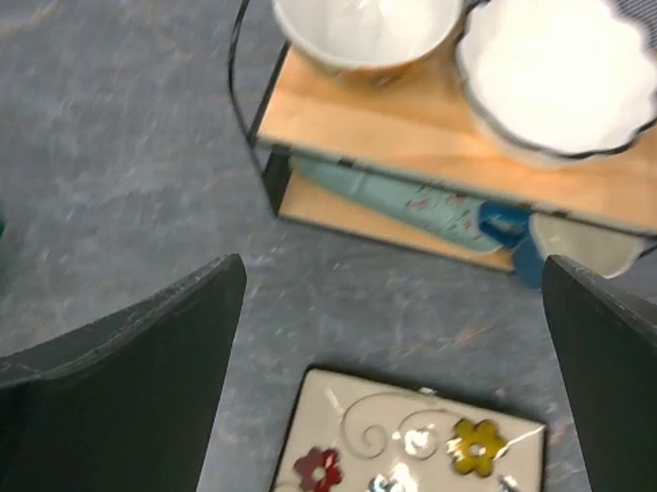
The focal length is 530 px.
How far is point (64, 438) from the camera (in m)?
0.069
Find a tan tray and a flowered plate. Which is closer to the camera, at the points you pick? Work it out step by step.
Tan tray: pixel (407, 126), depth ≈ 36.6 cm
Flowered plate: pixel (375, 449), depth ≈ 43.3 cm
Depths: 36.6 < 43.3
Closer: tan tray
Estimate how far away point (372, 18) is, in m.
0.365
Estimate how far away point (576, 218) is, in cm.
35.7
